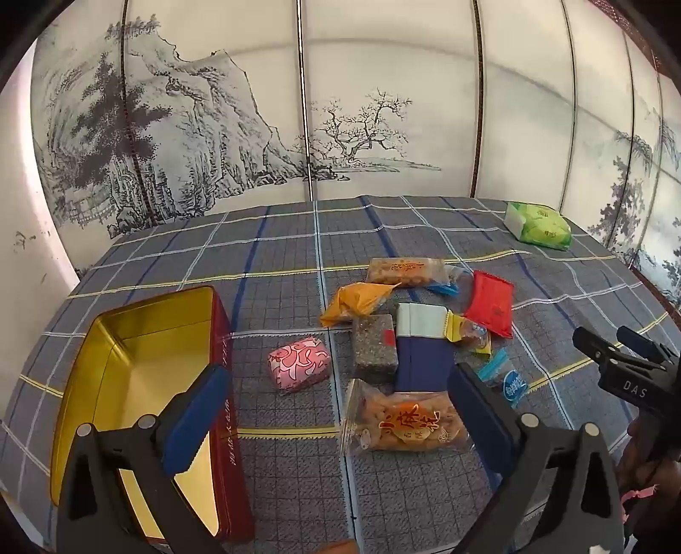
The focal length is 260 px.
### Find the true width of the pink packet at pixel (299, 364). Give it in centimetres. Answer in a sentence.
The width of the pink packet at pixel (299, 364) is 5.0 cm.

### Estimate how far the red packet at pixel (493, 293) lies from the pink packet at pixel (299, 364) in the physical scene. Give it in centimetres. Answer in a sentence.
Taking depth into account, the pink packet at pixel (299, 364) and the red packet at pixel (493, 293) are 23.7 cm apart.

